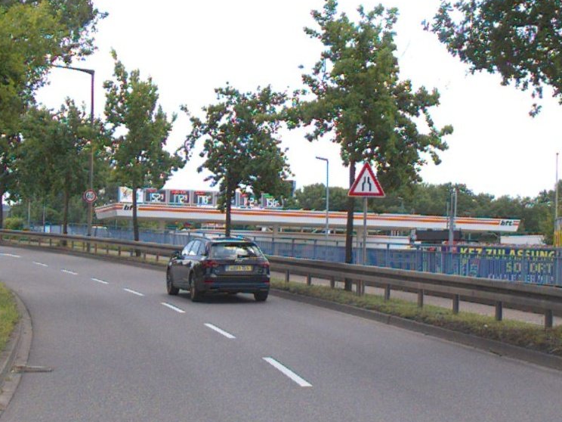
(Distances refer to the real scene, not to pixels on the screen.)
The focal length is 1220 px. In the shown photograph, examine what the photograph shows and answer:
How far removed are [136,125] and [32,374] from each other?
3812cm

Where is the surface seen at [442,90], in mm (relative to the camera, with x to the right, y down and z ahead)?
(3759, -2679, 28888)

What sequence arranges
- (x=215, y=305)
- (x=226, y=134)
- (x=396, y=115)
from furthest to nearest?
(x=226, y=134) > (x=396, y=115) > (x=215, y=305)

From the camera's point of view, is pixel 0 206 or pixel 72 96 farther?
pixel 0 206

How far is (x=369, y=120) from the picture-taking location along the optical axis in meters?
29.7

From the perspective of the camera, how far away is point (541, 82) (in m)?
18.4

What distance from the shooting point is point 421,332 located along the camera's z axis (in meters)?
19.1

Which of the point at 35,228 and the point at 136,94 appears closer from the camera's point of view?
the point at 136,94

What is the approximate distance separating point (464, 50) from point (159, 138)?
33.6 metres

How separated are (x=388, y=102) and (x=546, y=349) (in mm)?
12587

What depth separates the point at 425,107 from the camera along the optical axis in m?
28.8

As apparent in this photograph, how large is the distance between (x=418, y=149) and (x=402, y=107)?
116cm

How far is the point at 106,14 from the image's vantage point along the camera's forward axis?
92.7ft

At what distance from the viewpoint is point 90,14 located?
81.6 ft

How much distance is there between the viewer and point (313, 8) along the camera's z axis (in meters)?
29.3

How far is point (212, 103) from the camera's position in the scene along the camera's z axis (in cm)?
4111

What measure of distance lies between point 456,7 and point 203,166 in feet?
74.8

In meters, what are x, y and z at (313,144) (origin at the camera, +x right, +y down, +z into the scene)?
(0.69, -1.38, 26.45)

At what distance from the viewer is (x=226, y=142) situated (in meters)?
41.5

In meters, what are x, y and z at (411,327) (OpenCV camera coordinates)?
(2.11, 1.82, 20.00)

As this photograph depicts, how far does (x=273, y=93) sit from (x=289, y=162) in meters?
2.81

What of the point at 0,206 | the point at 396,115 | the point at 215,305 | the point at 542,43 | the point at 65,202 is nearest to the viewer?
the point at 542,43

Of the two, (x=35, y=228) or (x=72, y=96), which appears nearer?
(x=72, y=96)
